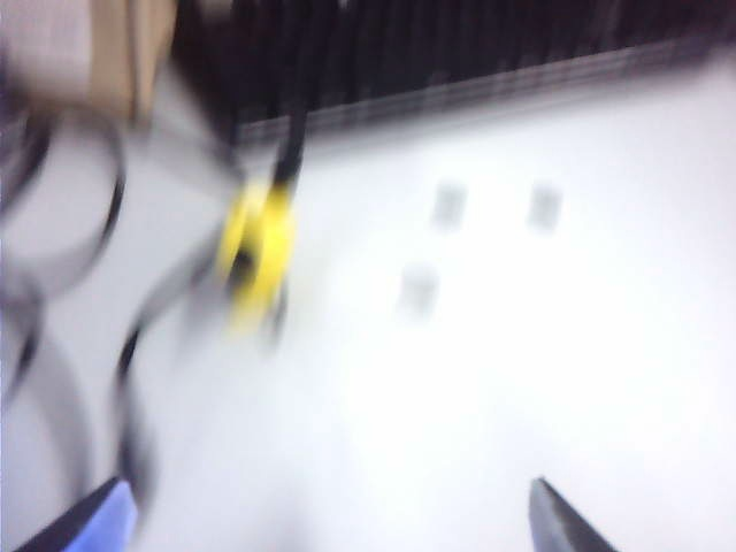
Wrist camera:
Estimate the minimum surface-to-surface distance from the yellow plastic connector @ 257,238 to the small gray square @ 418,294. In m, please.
0.052 metres

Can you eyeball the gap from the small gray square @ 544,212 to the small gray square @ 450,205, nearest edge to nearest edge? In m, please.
0.036 metres

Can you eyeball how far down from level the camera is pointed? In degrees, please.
48°

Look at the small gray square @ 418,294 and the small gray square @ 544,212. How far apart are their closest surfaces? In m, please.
0.075 metres

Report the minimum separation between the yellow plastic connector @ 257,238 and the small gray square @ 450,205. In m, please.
0.093 metres

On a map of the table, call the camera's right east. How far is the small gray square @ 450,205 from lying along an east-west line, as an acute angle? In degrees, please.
76°

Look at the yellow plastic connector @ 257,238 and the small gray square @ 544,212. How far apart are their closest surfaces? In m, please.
0.144 metres

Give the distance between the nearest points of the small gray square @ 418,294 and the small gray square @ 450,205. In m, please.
0.035 metres

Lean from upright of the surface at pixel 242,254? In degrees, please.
14°

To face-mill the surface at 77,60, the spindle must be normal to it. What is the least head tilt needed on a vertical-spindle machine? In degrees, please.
66°

